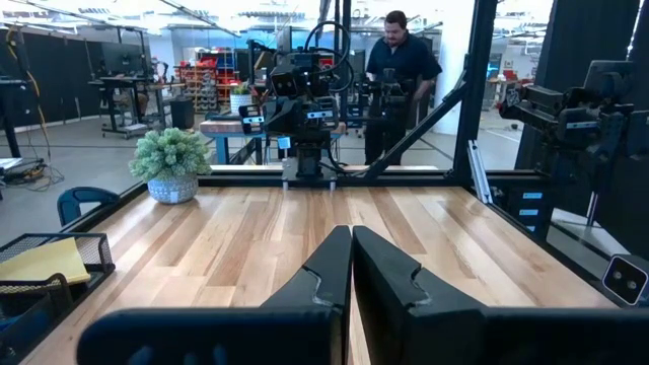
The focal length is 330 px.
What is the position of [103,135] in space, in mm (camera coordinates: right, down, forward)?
(-3631, -818, 5311)

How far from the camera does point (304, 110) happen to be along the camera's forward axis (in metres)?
0.621

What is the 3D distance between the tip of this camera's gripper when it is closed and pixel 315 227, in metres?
0.473

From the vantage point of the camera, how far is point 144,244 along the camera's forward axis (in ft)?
1.677

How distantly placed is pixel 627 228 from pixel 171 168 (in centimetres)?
298.2

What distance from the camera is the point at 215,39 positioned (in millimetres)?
5028

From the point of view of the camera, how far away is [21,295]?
1.069ft

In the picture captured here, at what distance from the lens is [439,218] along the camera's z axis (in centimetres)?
61.9

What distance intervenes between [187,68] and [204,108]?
2.053ft

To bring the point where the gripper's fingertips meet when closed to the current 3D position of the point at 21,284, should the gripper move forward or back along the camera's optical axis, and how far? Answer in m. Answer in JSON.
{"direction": "forward", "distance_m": 0.215}

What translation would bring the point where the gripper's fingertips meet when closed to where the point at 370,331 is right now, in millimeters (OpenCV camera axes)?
(1, 18, -26)

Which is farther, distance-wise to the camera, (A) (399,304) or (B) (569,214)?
(B) (569,214)

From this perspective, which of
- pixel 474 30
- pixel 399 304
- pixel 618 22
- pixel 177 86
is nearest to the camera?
pixel 399 304

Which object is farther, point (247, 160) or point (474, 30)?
point (247, 160)

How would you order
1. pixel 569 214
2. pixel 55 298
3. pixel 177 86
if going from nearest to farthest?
pixel 55 298, pixel 569 214, pixel 177 86

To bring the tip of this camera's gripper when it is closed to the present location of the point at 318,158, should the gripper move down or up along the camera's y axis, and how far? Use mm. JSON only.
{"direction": "up", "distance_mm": 82}

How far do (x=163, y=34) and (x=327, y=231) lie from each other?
554.8 centimetres

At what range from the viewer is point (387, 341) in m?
0.070

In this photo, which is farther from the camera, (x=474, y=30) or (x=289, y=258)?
(x=474, y=30)

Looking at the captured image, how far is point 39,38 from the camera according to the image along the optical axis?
14.296 feet

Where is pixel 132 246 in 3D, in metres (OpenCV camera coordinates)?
(-0.300, 0.095, 0.504)

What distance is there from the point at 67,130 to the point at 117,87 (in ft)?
3.375

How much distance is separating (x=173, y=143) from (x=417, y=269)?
0.658 m

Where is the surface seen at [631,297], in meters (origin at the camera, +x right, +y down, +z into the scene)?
(0.346, 0.127, 0.370)

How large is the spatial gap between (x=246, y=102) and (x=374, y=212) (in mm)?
1764

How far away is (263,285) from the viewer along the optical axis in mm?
418

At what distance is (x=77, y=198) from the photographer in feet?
1.998
